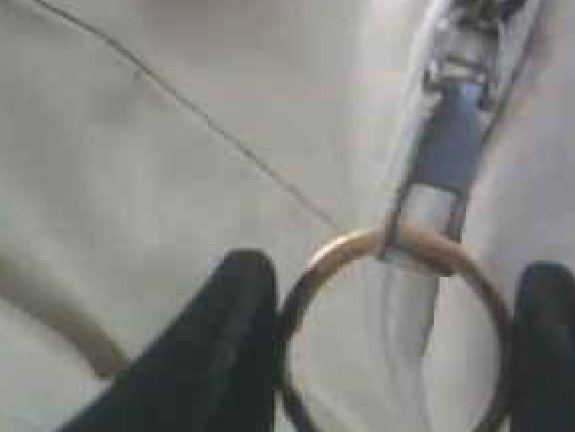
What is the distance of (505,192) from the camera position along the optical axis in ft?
0.437

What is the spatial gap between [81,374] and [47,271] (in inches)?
1.21

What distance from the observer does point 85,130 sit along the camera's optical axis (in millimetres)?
291

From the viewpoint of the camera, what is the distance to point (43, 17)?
29.0cm

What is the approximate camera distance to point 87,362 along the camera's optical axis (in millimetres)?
298

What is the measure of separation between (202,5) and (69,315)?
0.317 feet

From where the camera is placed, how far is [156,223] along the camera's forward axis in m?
0.288

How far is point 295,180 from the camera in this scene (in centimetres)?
26.8

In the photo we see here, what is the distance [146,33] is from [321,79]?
5.7cm

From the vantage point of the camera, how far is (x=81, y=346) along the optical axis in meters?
0.300

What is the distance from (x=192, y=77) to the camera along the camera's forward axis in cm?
27.9

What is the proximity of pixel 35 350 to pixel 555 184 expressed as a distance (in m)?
0.200

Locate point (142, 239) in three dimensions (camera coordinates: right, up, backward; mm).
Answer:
(-40, -6, -290)

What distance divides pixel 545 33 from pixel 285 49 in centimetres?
13.9

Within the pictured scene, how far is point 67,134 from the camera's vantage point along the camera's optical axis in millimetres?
292

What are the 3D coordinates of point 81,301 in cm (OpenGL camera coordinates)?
(-5.8, -2.3, -29.9)

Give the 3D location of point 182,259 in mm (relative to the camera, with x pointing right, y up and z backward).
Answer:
(-29, -12, -286)
